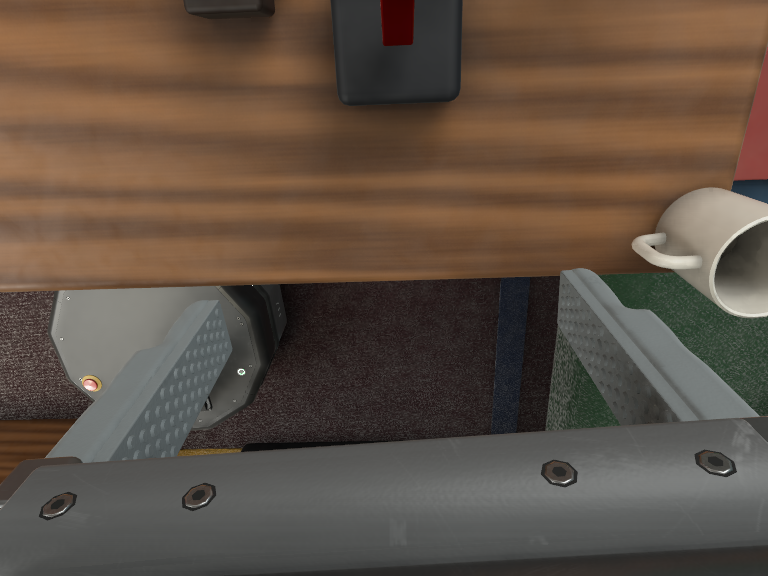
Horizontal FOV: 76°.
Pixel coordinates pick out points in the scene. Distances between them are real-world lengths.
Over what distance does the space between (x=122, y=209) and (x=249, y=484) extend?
0.489m

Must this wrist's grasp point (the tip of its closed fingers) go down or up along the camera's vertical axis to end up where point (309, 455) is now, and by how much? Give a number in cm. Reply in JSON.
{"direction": "down", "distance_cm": 1.8}

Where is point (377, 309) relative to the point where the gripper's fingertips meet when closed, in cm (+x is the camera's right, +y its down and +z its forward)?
(-2.0, 5.3, 121.5)

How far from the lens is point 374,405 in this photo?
4.973 feet

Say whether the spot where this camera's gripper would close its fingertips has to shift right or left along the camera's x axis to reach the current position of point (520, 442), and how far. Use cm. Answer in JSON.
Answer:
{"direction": "right", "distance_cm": 1.8}

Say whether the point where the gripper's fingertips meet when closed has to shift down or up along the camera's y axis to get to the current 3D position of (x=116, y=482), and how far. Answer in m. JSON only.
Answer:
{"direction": "down", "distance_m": 0.021}

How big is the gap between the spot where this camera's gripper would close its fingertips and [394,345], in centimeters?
127.3

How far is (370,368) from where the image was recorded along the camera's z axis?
1.460 meters

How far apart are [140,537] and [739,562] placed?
7.1 cm

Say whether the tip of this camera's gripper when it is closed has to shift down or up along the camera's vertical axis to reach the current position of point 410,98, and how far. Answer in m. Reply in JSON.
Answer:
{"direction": "up", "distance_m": 0.159}

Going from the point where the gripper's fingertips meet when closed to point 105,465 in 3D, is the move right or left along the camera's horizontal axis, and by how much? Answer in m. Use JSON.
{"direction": "left", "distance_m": 0.046}

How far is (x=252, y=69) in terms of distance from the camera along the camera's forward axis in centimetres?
43.0

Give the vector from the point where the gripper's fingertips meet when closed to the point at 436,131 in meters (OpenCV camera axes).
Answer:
(0.046, -0.151, 0.285)

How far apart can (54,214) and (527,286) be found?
3.643 feet

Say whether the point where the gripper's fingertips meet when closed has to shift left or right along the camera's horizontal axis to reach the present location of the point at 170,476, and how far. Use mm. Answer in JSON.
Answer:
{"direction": "left", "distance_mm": 34}

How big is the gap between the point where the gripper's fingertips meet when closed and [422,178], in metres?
0.325

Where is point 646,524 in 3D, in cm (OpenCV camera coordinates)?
(3.2, 2.8, 5.9)

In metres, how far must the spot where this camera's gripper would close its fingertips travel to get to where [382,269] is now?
0.343

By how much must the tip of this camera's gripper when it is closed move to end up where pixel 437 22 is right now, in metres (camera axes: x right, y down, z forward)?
(0.038, -0.207, 0.205)

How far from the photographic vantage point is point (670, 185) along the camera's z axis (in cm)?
46.5
